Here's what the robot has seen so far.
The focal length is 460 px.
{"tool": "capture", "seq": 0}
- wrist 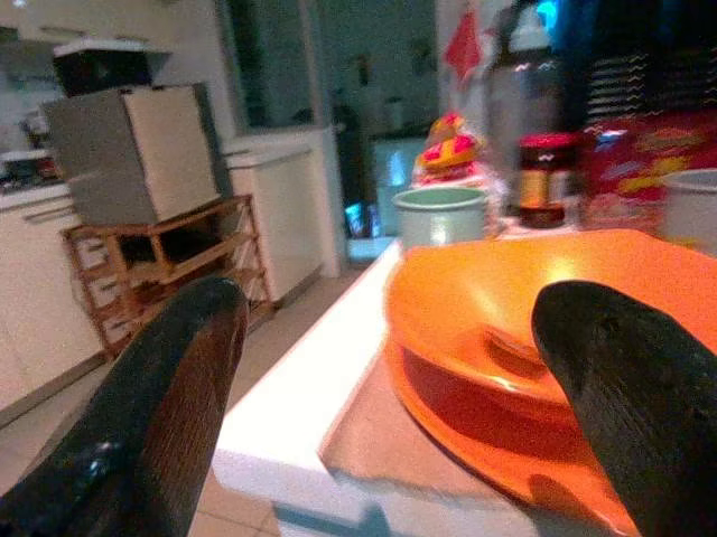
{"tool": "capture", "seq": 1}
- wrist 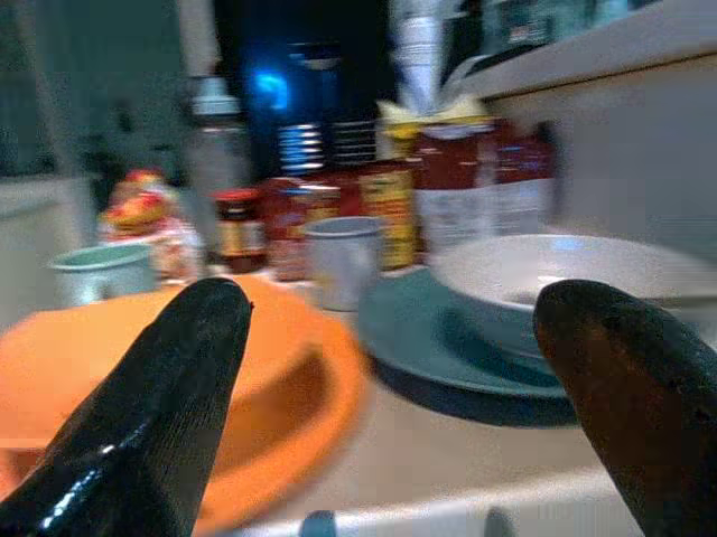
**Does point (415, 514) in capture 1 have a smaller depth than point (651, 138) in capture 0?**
Yes

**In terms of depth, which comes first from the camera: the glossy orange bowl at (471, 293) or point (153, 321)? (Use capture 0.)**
Point (153, 321)

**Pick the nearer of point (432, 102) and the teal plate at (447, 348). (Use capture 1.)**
The teal plate at (447, 348)

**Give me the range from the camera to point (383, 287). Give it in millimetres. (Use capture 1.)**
390 mm

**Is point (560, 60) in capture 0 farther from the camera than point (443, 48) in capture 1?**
No

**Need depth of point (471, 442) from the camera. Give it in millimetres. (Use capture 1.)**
233 mm

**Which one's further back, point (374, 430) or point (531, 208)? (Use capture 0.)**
Point (531, 208)

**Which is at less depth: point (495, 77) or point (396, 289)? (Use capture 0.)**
Point (396, 289)

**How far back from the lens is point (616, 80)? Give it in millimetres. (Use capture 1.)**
391 mm

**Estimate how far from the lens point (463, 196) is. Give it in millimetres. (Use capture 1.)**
496 mm

